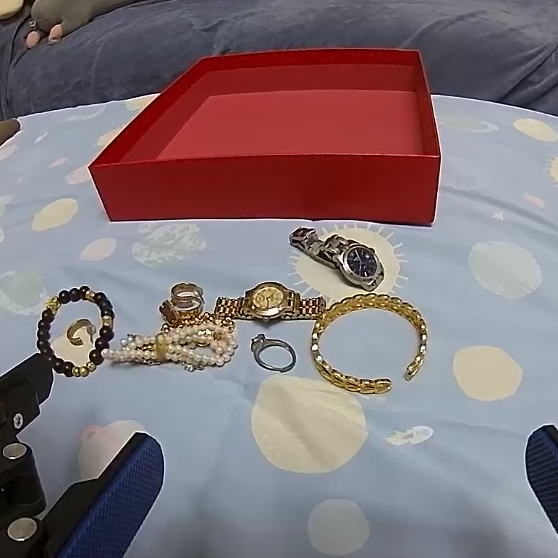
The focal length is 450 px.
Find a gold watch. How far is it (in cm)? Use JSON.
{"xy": [269, 299], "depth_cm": 23.0}
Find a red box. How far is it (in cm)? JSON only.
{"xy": [277, 133], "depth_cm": 37.8}
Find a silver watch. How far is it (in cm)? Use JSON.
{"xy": [358, 264], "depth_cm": 24.8}
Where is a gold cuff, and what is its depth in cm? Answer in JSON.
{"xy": [354, 303], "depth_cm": 24.0}
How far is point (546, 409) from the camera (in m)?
0.192
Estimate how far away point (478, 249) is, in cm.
26.9
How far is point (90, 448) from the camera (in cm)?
18.1
